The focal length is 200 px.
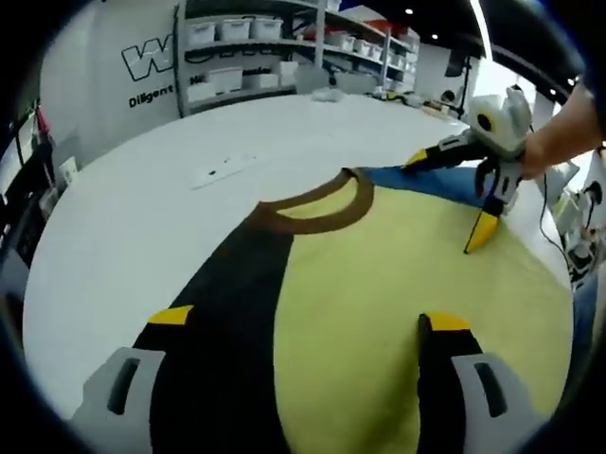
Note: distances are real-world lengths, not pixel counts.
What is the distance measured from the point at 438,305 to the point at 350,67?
3.974 m

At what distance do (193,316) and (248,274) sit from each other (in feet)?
0.165

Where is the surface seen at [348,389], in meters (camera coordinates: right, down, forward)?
(0.023, 0.088, 0.081)

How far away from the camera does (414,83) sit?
3392 millimetres

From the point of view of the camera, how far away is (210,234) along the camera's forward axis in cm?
16.4

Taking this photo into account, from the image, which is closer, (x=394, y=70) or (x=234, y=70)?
(x=234, y=70)

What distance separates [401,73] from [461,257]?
15.907ft

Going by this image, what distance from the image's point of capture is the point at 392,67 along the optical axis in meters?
2.606

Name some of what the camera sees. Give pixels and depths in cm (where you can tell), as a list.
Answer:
- yellow shirt [379, 274]: 13.8 cm
- dark sleeve [227, 312]: 11.3 cm
- blue sleeve [436, 181]: 24.8 cm
- brown collar [327, 213]: 18.3 cm
- white table [133, 218]

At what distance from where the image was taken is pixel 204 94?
1.336 m

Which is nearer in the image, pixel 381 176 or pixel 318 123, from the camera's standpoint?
pixel 381 176

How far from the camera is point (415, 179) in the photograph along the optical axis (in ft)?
0.805

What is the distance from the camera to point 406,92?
3.255 ft

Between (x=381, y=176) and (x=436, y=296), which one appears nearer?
(x=436, y=296)

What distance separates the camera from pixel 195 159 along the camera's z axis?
279 millimetres

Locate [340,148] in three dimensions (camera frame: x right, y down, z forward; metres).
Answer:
(0.055, -0.130, 0.312)

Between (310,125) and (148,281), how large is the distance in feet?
1.374

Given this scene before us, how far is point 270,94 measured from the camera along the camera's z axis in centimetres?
208.2
